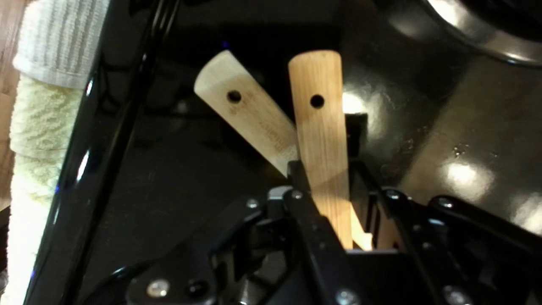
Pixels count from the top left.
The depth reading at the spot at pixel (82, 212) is 19 centimetres.
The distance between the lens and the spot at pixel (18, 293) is 28 centimetres.
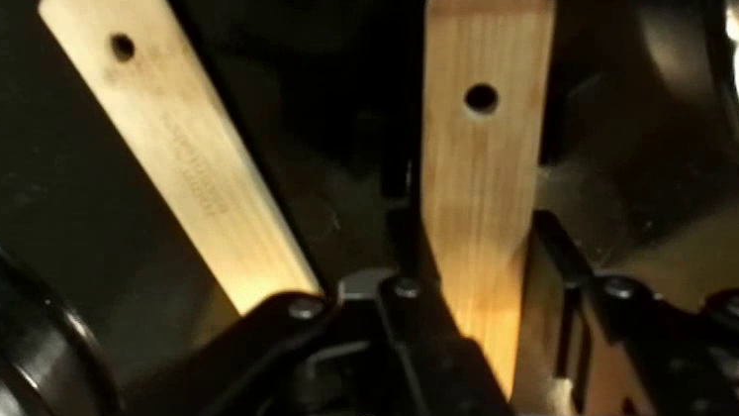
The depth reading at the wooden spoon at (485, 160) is 16 centimetres.
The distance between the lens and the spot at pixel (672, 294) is 21 centimetres.
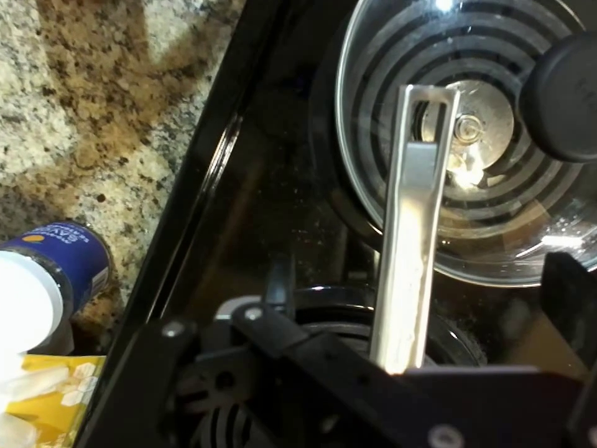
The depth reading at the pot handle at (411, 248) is 18 centimetres.
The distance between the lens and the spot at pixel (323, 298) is 30 centimetres.
